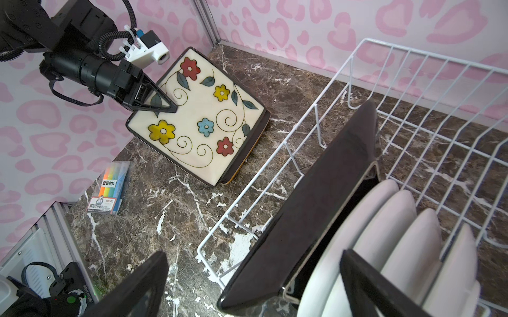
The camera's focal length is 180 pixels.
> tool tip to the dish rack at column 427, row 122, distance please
Something like 44.9 cm.
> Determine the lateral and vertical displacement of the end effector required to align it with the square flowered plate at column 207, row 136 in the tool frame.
It's 9.3 cm to the left and 4.5 cm down in the gripper's frame.
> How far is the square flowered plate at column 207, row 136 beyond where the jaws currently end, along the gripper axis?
30.1 cm along the approach axis.
